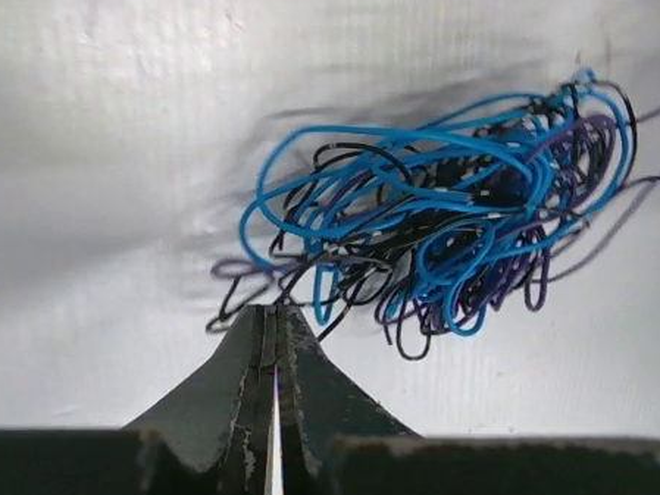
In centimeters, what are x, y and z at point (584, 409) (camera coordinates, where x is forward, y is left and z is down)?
(31.9, -12.3, 7.8)

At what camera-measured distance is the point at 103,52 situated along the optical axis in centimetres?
14.8

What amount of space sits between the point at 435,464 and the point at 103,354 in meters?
0.157

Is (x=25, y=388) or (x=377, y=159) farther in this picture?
(x=377, y=159)

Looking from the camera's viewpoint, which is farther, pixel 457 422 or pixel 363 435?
pixel 457 422

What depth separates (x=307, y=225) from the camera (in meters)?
0.191

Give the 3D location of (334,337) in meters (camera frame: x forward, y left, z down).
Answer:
(0.217, -0.001, 0.030)

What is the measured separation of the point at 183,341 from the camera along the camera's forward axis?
0.611 ft

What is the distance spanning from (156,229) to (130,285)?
1.7 centimetres

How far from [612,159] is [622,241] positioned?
4.6cm

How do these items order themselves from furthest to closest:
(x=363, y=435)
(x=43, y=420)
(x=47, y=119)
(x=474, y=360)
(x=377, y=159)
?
(x=474, y=360), (x=377, y=159), (x=43, y=420), (x=47, y=119), (x=363, y=435)

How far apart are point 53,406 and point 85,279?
0.038 meters

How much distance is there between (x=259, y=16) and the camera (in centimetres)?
16.6

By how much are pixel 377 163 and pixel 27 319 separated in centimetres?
10.6

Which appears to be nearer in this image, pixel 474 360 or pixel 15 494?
pixel 15 494

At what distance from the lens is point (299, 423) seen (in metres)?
0.079

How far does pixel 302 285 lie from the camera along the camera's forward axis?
20.1cm

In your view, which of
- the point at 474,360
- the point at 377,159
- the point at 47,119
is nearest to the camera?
the point at 47,119

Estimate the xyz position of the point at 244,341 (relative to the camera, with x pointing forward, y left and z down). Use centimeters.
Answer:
(11.5, 1.6, 1.7)

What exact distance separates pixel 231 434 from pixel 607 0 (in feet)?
0.732

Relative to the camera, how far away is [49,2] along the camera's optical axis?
0.453ft

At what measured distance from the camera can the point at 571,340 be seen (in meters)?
0.293

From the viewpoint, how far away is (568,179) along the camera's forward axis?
0.740 ft
